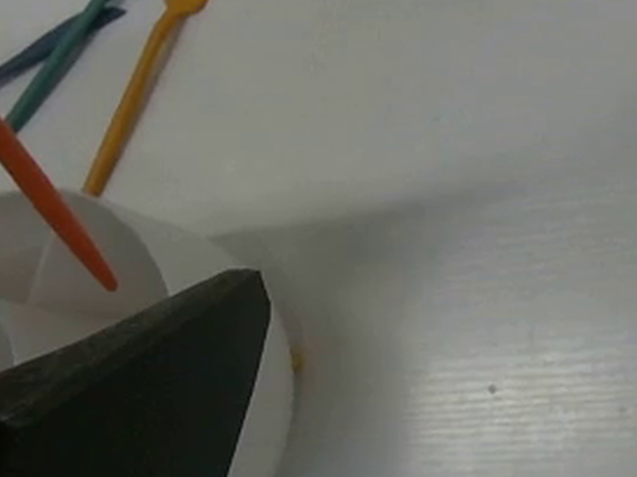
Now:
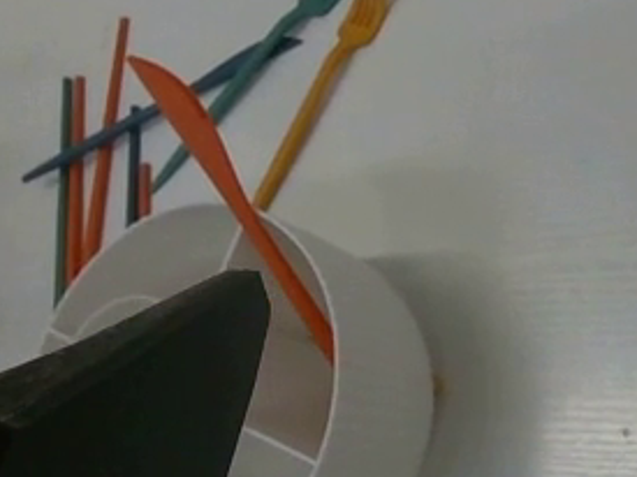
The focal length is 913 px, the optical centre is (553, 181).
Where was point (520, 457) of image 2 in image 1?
[388, 424]
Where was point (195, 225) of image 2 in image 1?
[19, 213]
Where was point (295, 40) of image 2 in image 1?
[117, 10]
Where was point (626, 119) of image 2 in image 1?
[473, 75]
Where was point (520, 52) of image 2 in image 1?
[360, 11]
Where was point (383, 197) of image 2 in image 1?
[226, 171]
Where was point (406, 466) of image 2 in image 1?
[269, 446]
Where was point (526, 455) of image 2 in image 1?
[394, 421]
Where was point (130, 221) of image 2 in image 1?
out of view
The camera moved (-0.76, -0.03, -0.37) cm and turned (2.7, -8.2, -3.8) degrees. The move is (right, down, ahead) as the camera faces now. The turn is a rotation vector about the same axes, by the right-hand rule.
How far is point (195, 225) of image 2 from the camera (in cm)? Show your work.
Match in image 1: (19, 213)
Lens distortion: too large to triangulate
Estimated depth ≈ 36.8 cm
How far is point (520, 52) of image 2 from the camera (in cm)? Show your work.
Match in image 1: (360, 11)
Lens distortion: small
Corrected for the turn = (360, 11) rotated by (-2.7, 8.2, 3.8) degrees = (504, 50)
Shift in x = 504 − 520 = -16 px
Pixels from centre = 504 − 553 = -49 px
Depth = (focal length × move right − pixels from centre × move ahead) ÷ shift = (913 × (-0.76) − (-49) × (-0.37)) ÷ (-16) = (-693.88 − 18.13) ÷ (-16) = -712.01 ÷ (-16) = 44.5 cm
